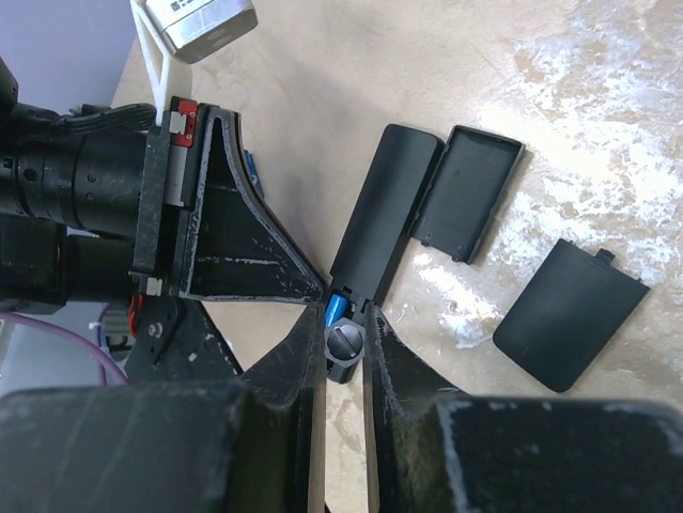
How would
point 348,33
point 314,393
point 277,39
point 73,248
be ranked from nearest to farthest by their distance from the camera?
point 314,393 < point 348,33 < point 277,39 < point 73,248

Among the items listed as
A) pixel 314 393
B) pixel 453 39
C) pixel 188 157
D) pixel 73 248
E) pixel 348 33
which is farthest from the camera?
pixel 73 248

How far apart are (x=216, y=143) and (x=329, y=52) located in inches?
5.32

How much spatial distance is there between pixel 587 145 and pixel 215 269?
0.619 feet

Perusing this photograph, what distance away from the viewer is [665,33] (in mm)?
165

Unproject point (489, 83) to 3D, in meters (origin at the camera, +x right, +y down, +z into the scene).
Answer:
(0.075, -0.088, 0.212)

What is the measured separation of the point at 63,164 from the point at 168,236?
56 mm

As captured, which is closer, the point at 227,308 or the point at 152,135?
the point at 152,135

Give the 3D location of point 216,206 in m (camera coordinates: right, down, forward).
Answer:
(-0.064, -0.025, 0.216)

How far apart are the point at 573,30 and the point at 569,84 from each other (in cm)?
2.5

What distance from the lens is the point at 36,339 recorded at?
0.614m

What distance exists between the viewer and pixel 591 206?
0.175 metres

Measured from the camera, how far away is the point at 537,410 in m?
0.033

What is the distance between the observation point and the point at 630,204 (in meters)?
0.166

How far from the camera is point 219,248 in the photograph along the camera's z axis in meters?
0.224

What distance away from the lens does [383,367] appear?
0.291 ft

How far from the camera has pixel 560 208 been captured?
0.601 feet

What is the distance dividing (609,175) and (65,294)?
1.298 feet

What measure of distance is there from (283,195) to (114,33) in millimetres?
410

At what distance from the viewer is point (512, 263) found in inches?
7.64

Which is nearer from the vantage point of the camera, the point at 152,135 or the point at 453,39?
the point at 152,135

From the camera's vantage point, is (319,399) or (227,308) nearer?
(319,399)

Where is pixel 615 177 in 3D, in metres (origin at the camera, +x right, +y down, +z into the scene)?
(0.113, -0.033, 0.170)
